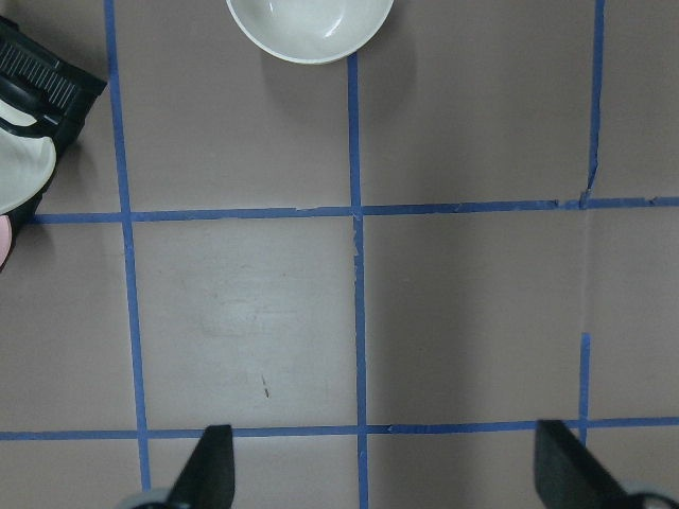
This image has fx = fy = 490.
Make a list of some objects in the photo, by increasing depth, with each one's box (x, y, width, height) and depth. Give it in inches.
white plate: [0, 100, 56, 114], 18.4 in
black dish rack: [0, 16, 106, 223], 18.5 in
white bowl: [227, 0, 167, 64], 18.7 in
pink plate: [0, 215, 12, 51], 18.8 in

